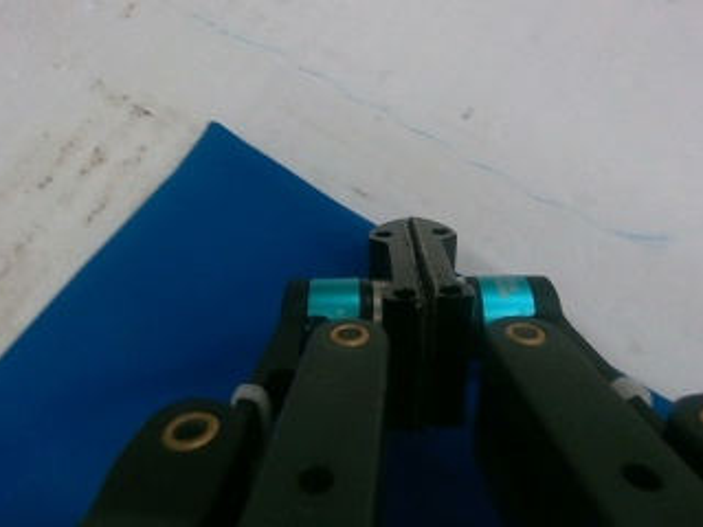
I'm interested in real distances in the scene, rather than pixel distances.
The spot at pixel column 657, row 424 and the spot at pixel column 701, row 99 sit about 0.113 meters from each other.
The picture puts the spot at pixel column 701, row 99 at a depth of 0.131 meters.
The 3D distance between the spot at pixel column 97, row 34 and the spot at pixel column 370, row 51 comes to 0.096 meters.
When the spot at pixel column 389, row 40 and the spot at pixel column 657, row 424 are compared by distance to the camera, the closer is the spot at pixel column 657, row 424.
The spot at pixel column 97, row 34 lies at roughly 0.165 meters from the camera.
